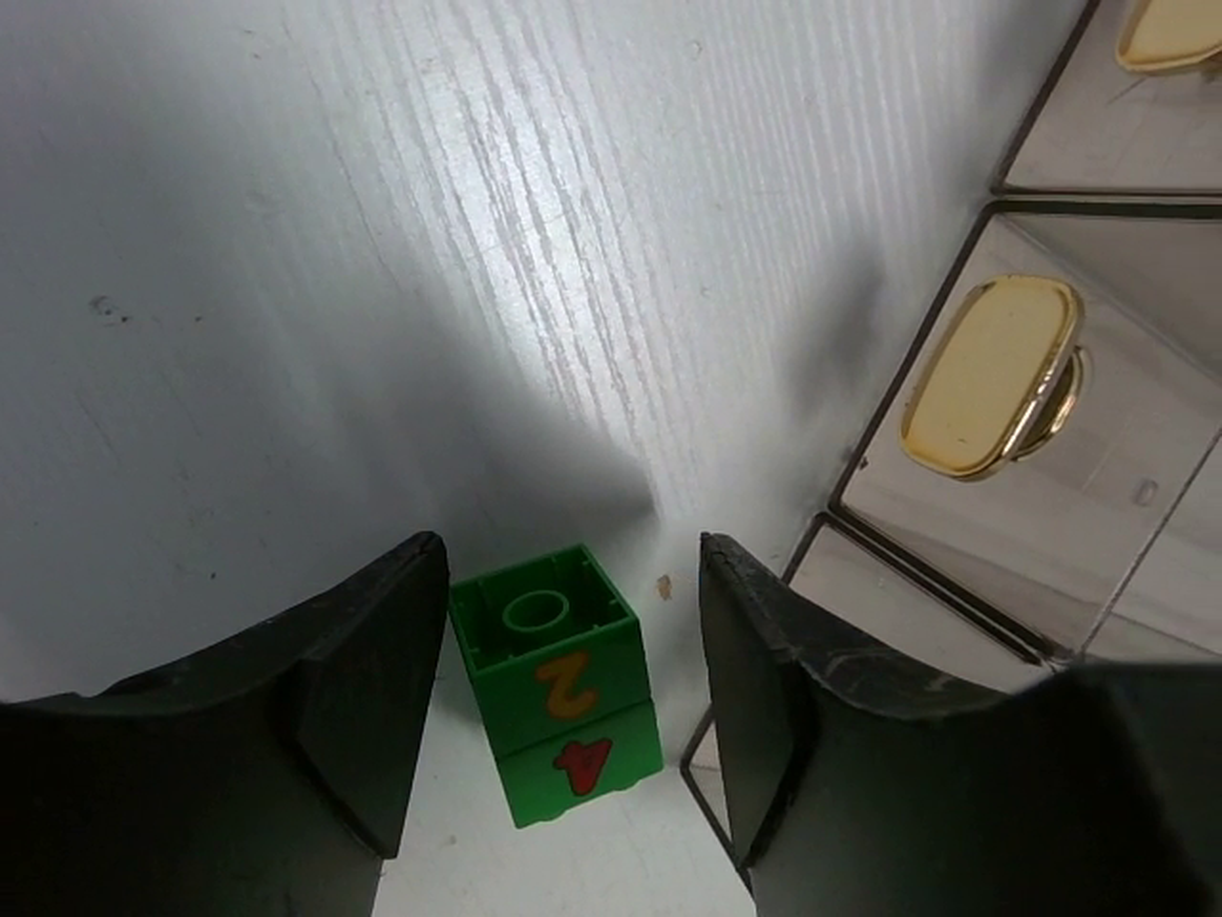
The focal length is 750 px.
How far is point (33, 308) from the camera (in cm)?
11.5
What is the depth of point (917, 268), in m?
0.167
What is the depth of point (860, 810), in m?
0.060
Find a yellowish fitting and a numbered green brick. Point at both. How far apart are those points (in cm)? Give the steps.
Yellowish fitting: at (999, 386), depth ≈ 13.2 cm
Numbered green brick: at (548, 635), depth ≈ 13.7 cm
Offset in the image plane ≈ 9.2 cm
Depth offset = 13.7 - 13.2 = 0.5 cm
Straight-line distance = sqrt(offset in the image plane^2 + depth offset^2) = sqrt(9.2^2 + 0.5^2) = 9.2 cm
